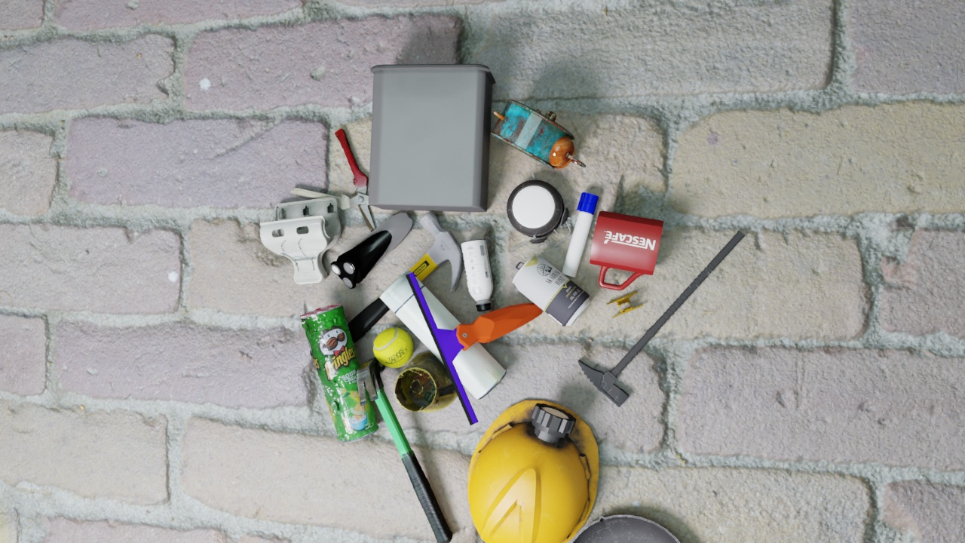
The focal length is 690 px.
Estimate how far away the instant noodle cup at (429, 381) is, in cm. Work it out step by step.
Edge pixels: (395, 387), (455, 387)
Physical size parallel to the image plane: about 9.7 cm
Size in pixels = 455 - 395 = 60 px
Depth = focal length * physical size / size in pixels = 690 * 9.7 / 60 = 111.5 cm
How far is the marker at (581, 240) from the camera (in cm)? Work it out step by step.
Edge pixels: (590, 193), (568, 276)
Physical size parallel to the image plane: about 13.7 cm
Size in pixels = sqrt((590 - 568)^2 + (276 - 193)^2) = 86 px
Depth = focal length * physical size / size in pixels = 690 * 13.7 / 86 = 109.9 cm
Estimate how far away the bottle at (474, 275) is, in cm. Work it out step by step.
Edge pixels: (473, 240), (484, 311)
Physical size parallel to the image plane: about 11.8 cm
Size in pixels = sqrt((484 - 473)^2 + (311 - 240)^2) = 72 px
Depth = focal length * physical size / size in pixels = 690 * 11.8 / 72 = 113.1 cm
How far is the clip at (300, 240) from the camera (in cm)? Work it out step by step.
Edge pixels: (301, 199), (301, 284)
Physical size parallel to the image plane: about 14.5 cm
Size in pixels = 284 - 199 = 85 px
Depth = focal length * physical size / size in pixels = 690 * 14.5 / 85 = 117.7 cm
